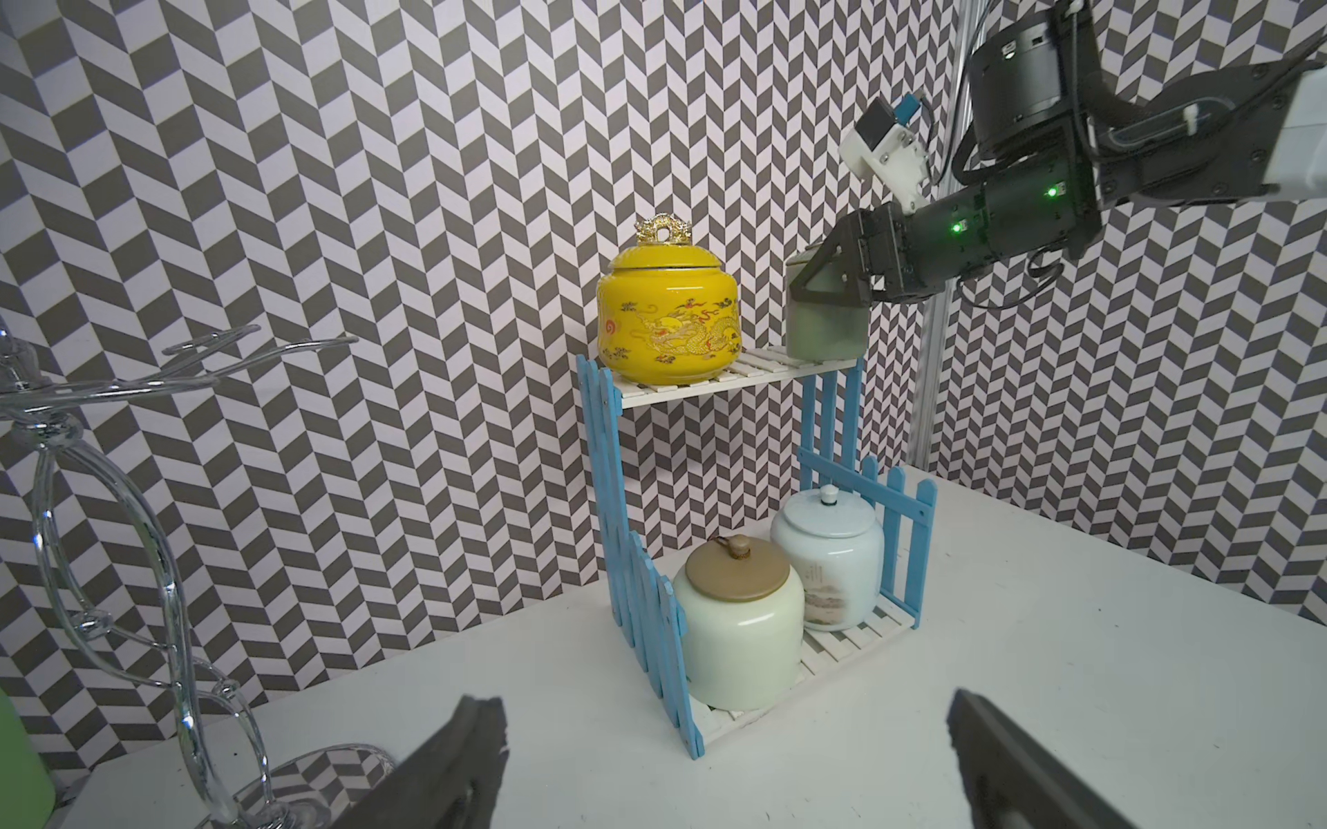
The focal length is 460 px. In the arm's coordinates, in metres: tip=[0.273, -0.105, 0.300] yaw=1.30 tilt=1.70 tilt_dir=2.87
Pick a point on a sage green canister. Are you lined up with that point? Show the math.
Sage green canister: pixel (825, 332)
Spot straight below the gripper: below the picture
Offset right in the picture ≈ 0.119 m
Offset up in the picture ≈ 0.386 m
Picture right, in the arm's axes = (cos(yaw), sin(yaw)) = (cos(1.30), sin(1.30)) = (0.267, 0.964)
Picture up, in the arm's axes = (-sin(yaw), cos(yaw)) = (-0.964, 0.267)
Move = offset right × picture right + offset up × picture up = 0.119 × (0.267, 0.964) + 0.386 × (-0.964, 0.267) = (-0.340, 0.218) m
Target = tip + move = (0.273, -0.105) + (-0.340, 0.218) = (-0.067, 0.113) m
Distance to move = √((-0.340)² + 0.218²) = 0.404 m
Lined up (within 0.02 m)? 0.404 ≥ 0.02, so no
